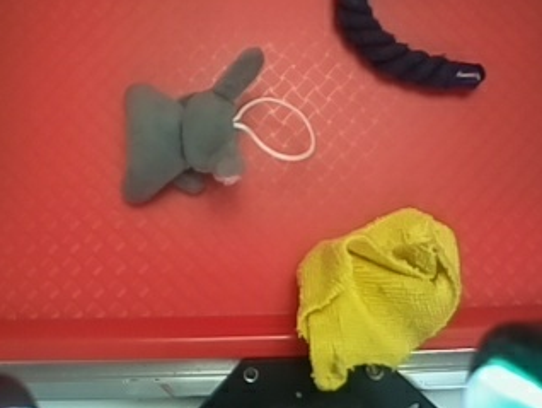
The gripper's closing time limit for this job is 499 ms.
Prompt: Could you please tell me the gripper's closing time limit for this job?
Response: 499 ms

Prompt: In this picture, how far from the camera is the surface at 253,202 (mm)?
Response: 290 mm

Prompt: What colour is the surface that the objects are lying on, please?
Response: Red

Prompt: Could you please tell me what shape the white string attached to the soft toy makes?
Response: A loop

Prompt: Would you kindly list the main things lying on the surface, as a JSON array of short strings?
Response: ["soft toy with a string loop", "crumpled cloth", "dark twisted rope-like item"]

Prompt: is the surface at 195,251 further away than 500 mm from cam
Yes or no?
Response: no

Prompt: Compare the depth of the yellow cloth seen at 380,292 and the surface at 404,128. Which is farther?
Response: the surface at 404,128

